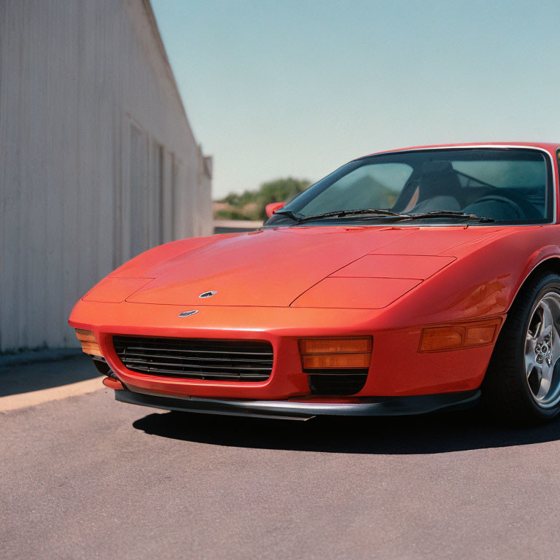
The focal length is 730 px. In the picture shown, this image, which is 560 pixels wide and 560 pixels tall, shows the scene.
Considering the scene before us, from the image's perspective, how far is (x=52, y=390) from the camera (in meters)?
4.31

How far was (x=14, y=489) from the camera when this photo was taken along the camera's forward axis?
2523mm

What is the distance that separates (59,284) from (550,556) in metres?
4.95

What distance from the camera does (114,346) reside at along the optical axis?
3070 millimetres

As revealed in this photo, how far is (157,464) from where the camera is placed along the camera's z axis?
2740 millimetres

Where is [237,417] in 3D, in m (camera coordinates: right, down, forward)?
(-0.20, 0.65, 3.45)

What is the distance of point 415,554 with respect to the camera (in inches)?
75.3

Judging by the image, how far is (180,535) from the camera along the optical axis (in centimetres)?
206

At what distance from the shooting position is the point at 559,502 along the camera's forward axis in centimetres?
229

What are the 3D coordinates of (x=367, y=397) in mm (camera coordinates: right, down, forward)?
(326, 437, 2717)

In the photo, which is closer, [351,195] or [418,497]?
[418,497]

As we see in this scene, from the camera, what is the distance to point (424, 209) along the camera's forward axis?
12.2ft

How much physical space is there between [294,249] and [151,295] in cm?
68

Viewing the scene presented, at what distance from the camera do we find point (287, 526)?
6.93 feet

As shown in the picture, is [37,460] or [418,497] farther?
[37,460]

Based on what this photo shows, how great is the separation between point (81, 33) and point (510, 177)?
430 centimetres

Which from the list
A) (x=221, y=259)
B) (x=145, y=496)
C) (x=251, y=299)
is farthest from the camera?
(x=221, y=259)

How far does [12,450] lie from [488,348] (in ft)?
6.51

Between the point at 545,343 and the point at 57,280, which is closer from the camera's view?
the point at 545,343

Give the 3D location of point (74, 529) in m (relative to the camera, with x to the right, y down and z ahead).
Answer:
(-0.60, 0.73, 2.14)

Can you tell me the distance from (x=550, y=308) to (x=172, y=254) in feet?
6.07

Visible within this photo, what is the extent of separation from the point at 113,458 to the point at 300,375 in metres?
0.82

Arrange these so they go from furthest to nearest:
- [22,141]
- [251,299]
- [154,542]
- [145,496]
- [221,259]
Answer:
[22,141] → [221,259] → [251,299] → [145,496] → [154,542]
